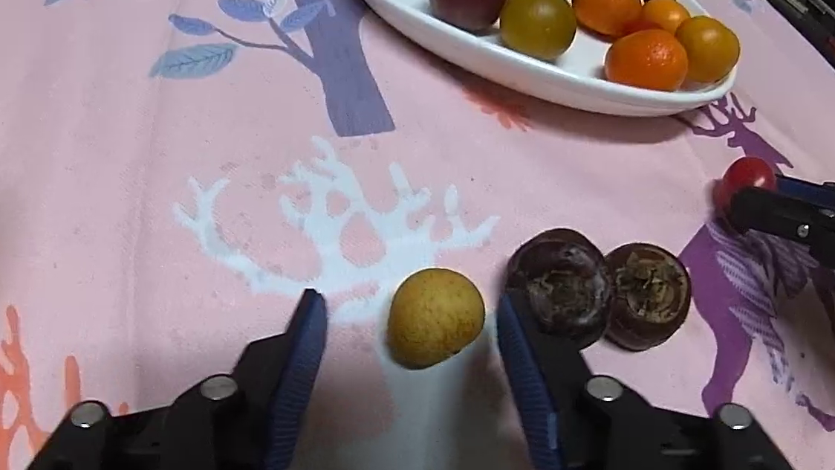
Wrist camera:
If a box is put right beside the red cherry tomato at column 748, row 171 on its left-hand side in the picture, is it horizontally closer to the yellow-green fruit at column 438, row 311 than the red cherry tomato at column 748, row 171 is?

Yes.

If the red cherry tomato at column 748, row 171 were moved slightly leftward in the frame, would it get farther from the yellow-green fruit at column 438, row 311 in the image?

No.

